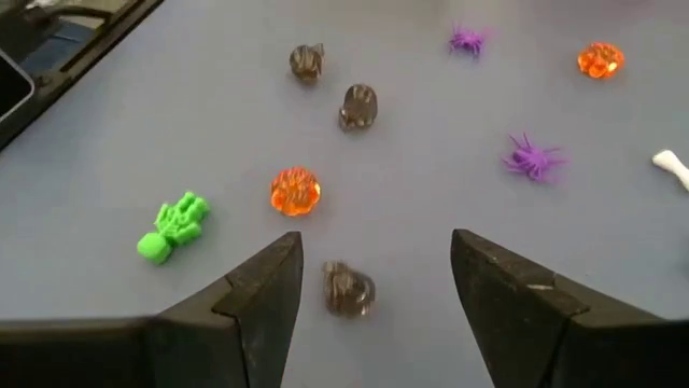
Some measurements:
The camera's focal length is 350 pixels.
Write the position of the Halloween decoration relative to the camera as x, y, z, in centimetres, using the axes x right, y up, z backward. [-2.3, 0.2, -16.5]
Taking the point where the gripper's fingers meet when closed as the origin, give the x, y, z location of the white bone in centimetres along the camera axes, x right, y up, z backward. [15.7, 3.5, -6.7]
Locate the green skeleton relative to the gripper fingertips. Express the answer as x, y, z in centimetres on the camera axes x right, y up, z backward. [-8.6, 0.4, -4.4]
Identify the dark skull and give its position relative to the camera as x, y, z in centimetres, using the axes x right, y up, z backward. [0.2, -3.8, -13.8]
